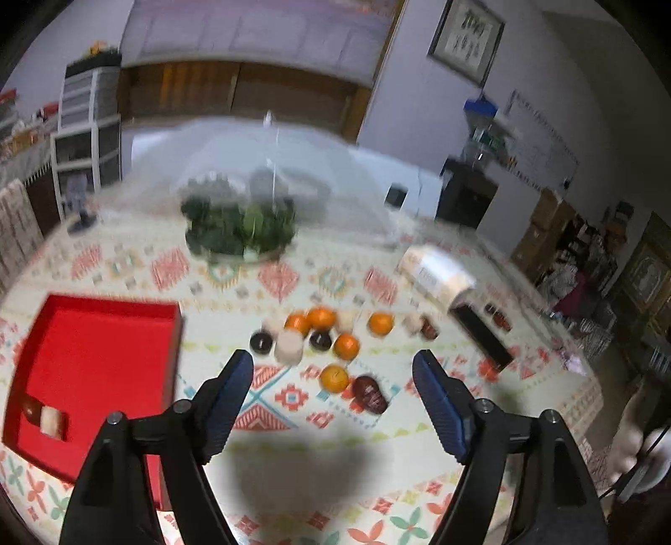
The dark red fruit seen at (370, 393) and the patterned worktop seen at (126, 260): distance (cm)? 43.0 centimetres
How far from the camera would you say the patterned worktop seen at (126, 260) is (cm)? 33.2 centimetres
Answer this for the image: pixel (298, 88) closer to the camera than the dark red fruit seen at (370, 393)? nope
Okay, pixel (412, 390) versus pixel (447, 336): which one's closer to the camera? pixel (412, 390)
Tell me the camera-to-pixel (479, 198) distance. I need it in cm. 146.9 centimetres
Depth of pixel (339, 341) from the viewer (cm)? 31.2 centimetres
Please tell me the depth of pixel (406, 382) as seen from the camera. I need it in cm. 31.9 centimetres
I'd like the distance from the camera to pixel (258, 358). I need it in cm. 29.1 centimetres
